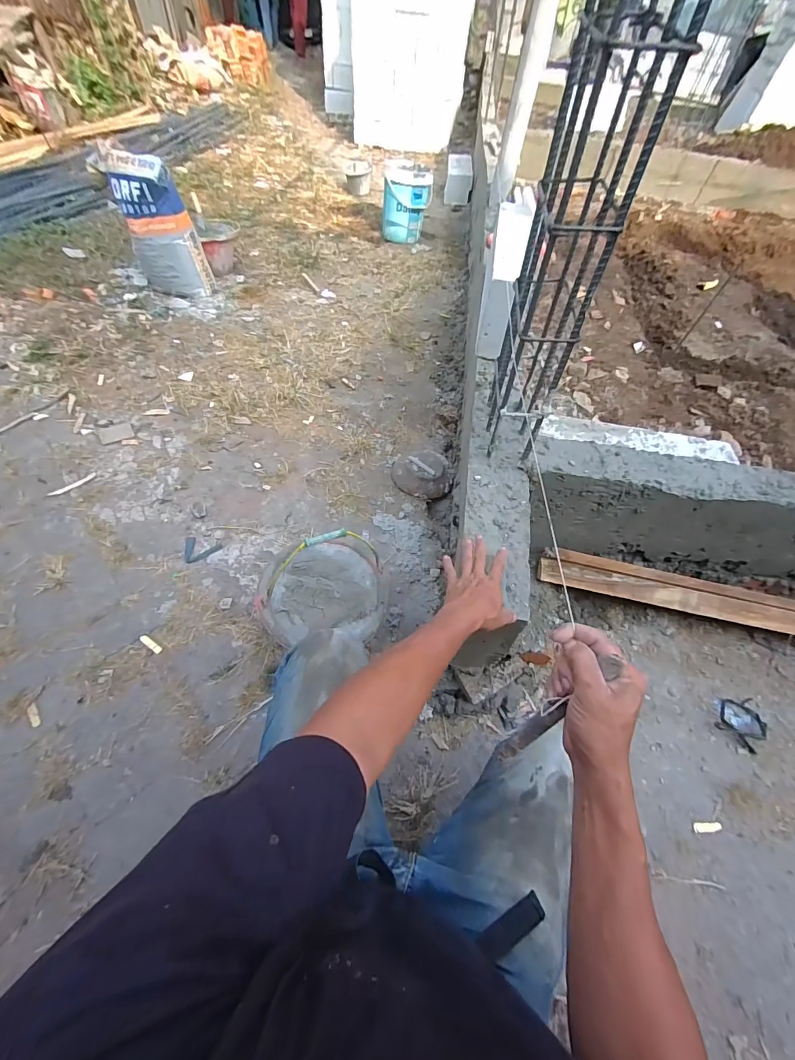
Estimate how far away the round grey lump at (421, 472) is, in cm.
134.7
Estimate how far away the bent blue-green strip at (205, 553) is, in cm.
108.6
